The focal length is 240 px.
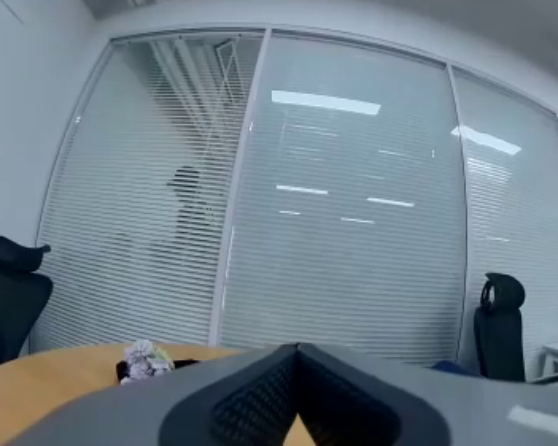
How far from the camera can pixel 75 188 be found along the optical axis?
41.62 inches

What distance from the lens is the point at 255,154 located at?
1.06m

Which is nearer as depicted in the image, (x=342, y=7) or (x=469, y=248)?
(x=469, y=248)

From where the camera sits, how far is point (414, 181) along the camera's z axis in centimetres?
102.5

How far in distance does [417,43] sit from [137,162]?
179.9 centimetres

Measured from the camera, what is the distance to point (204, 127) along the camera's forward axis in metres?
1.10

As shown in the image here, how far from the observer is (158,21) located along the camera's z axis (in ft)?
4.07

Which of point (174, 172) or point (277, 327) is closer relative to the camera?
point (277, 327)

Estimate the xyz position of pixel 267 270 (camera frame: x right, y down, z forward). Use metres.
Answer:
(-0.047, 0.196, 0.969)

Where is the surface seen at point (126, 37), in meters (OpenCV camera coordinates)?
(-1.038, -1.249, 1.223)

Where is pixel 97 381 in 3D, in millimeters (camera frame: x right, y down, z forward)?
(-455, 391, 449)

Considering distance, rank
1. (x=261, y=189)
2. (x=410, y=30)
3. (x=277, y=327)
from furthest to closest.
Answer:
(x=410, y=30)
(x=261, y=189)
(x=277, y=327)

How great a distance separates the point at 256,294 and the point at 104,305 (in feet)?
2.37

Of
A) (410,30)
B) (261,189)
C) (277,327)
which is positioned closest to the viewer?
(277,327)

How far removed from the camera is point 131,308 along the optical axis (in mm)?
938

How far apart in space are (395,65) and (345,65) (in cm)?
30.8

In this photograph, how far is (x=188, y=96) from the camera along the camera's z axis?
113.8 cm

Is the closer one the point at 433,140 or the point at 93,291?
the point at 93,291

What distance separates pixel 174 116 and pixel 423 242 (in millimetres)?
1350

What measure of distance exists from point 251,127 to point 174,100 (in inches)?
18.45

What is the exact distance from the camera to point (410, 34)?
1.21 metres

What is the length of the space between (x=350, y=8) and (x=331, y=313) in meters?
1.86

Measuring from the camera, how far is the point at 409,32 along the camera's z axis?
1211 millimetres
